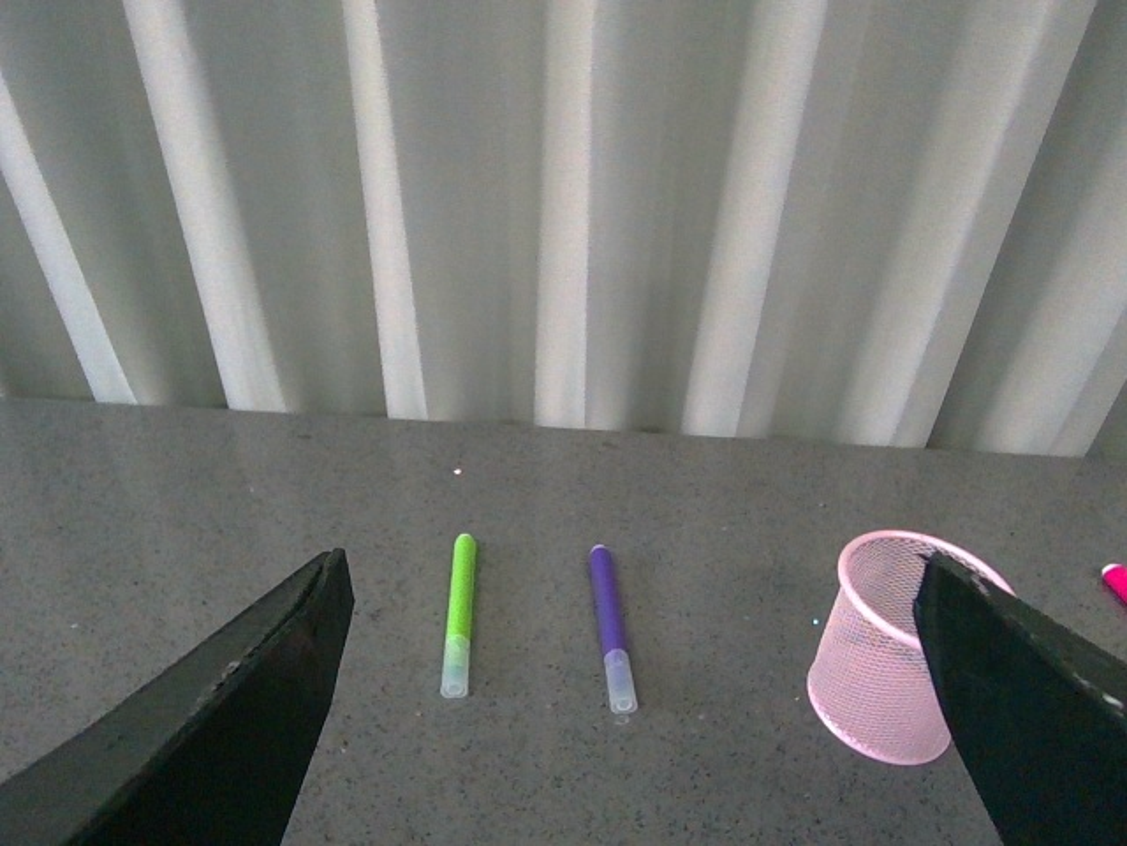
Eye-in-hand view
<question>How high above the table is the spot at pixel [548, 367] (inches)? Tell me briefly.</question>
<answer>Its height is 2.4 inches.</answer>
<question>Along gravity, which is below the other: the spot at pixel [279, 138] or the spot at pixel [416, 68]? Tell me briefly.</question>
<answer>The spot at pixel [279, 138] is lower.</answer>
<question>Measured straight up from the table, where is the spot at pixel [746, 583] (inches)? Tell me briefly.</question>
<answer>It's 0.0 inches up.</answer>
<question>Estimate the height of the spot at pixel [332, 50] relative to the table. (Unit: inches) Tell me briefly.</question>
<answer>Its height is 12.4 inches.</answer>
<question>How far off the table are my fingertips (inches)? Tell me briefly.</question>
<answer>I'd estimate 10.9 inches.</answer>
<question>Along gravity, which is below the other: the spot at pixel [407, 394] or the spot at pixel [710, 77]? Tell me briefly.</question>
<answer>The spot at pixel [407, 394] is lower.</answer>
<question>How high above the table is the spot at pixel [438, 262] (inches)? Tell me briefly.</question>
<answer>It's 6.3 inches up.</answer>
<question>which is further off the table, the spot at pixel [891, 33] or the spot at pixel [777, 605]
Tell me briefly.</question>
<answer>The spot at pixel [891, 33] is higher.</answer>
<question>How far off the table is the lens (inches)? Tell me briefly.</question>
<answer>The camera is at 13.7 inches.</answer>
